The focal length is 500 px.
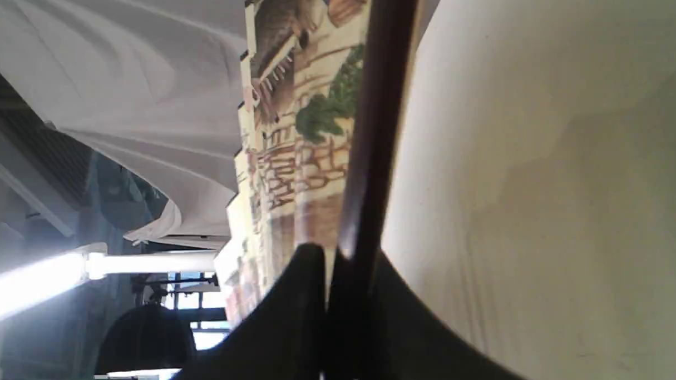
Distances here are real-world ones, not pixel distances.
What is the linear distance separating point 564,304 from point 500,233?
0.206ft

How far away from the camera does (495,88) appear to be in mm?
282

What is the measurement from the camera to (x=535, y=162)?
0.242 m

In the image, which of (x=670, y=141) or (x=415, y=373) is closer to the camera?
(x=415, y=373)

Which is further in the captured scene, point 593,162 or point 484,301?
point 484,301

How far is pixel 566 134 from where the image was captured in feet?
0.721

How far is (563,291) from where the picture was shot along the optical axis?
0.708 feet

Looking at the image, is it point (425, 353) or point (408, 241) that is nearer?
point (425, 353)

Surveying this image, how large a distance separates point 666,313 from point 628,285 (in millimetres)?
17

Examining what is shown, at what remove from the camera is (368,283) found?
97 millimetres

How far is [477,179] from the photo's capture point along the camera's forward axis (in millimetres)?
300

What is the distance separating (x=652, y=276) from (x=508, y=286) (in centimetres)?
9.2

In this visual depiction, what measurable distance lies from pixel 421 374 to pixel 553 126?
193 millimetres

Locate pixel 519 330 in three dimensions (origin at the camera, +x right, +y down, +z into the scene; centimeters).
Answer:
(8.9, 6.9, 24.8)

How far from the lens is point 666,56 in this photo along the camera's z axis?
6.68 inches

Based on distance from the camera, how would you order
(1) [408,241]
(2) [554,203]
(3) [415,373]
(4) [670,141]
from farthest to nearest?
(1) [408,241] > (2) [554,203] > (4) [670,141] > (3) [415,373]

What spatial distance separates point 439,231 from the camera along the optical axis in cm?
35.1

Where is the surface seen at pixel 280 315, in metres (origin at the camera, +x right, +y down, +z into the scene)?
(-0.010, 0.021, 0.084)

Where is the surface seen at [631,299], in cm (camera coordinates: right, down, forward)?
(10.4, 3.9, 18.0)

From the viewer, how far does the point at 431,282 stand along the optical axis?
363 mm

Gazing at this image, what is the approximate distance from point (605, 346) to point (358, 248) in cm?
14.1

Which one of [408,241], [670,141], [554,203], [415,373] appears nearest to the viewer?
[415,373]

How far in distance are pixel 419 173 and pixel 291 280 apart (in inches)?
12.12
